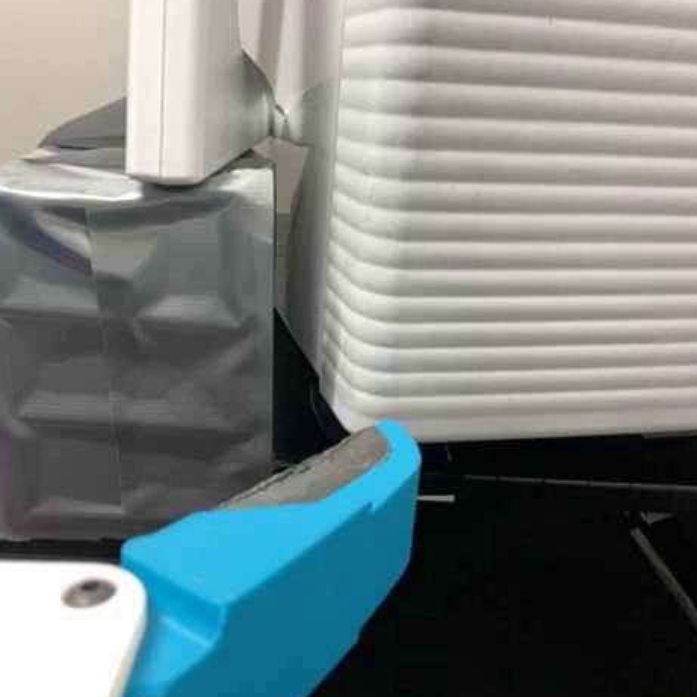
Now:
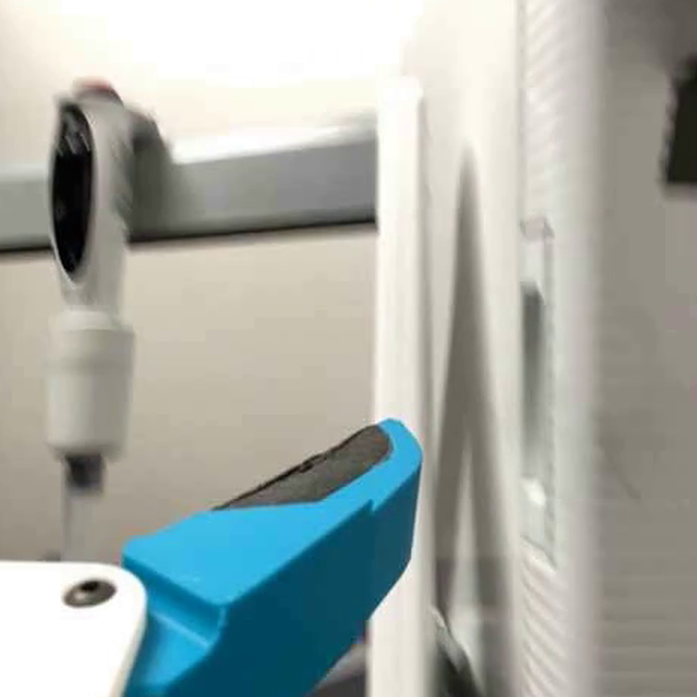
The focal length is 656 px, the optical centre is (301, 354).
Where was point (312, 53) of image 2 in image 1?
out of view
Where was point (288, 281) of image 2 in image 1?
out of view
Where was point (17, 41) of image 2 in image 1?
out of view
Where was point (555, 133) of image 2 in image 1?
out of view
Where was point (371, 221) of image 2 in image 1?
out of view
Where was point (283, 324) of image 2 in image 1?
out of view
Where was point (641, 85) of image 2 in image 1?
out of view
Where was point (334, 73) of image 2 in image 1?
out of view
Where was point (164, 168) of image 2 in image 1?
out of view
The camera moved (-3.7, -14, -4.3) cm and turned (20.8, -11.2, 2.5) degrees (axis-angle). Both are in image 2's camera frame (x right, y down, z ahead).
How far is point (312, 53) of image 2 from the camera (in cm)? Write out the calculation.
Match in image 1: out of view, so can't triangulate
Depth by eye ≈ 101.2 cm
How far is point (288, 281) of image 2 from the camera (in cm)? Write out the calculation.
Match in image 1: out of view, so can't triangulate
Depth by eye ≈ 101.5 cm
